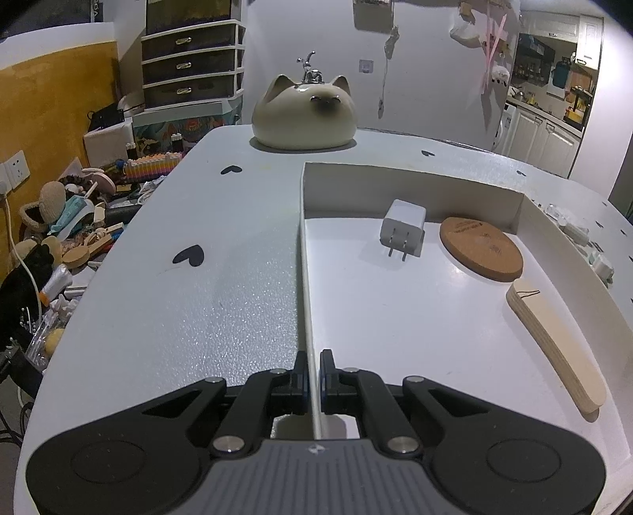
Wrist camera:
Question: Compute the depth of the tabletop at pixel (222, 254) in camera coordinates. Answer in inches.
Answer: ~9.4 in

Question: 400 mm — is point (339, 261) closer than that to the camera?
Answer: yes

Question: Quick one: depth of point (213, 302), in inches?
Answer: ~7.9 in

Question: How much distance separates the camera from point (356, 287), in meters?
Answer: ~0.219 m

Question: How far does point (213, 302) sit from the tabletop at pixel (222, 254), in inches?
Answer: ~2.2 in

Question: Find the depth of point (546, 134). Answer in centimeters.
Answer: ~159.8 cm

